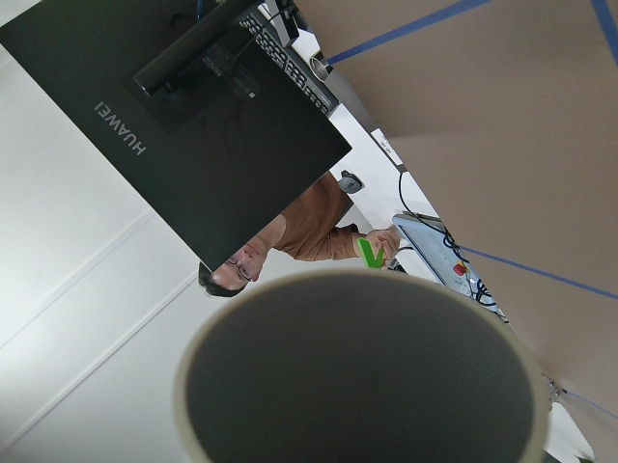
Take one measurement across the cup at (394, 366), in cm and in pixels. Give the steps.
Real span ≈ 10.6 cm
Endpoints: (180, 366), (537, 366)
Span in pixels = 537 − 180 = 357 px
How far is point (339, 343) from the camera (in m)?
0.174
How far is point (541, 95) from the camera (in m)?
0.414
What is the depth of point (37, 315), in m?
2.327
